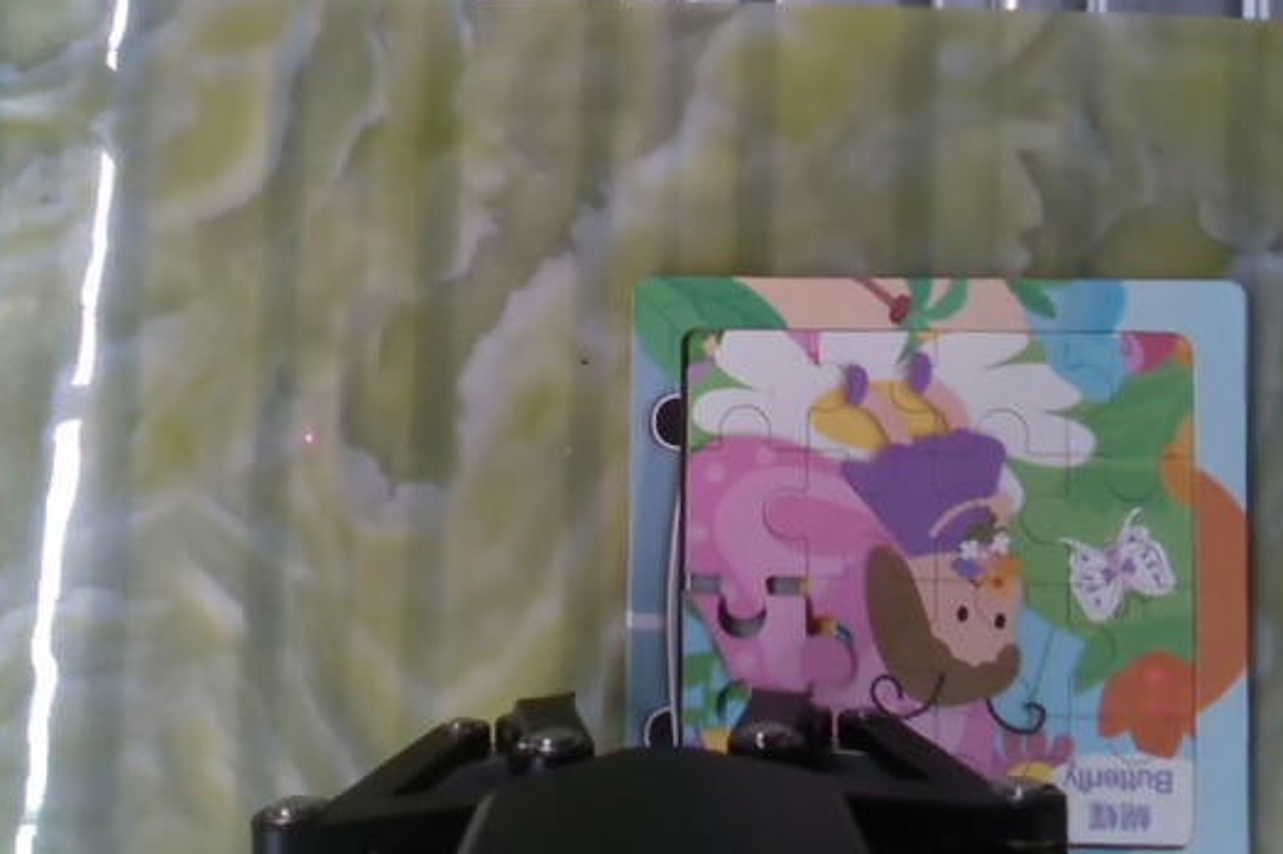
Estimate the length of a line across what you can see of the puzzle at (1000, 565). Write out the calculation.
True span ≈ 12.7 cm
Edges: (664, 565), (1200, 565)
Span in pixels = 1200 - 664 = 536 px
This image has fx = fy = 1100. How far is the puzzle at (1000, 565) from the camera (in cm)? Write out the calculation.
Distance from the camera = focal length · true span / span in pixels = 1100 · 12.7 / 536 = 26.1 cm
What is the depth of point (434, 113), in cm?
28.0
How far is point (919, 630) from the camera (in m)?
0.26
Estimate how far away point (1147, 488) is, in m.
0.26
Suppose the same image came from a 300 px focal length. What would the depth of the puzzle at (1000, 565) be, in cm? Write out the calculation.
Distance from the camera = focal length · true span / span in pixels = 300 · 12.7 / 536 = 7.1 cm
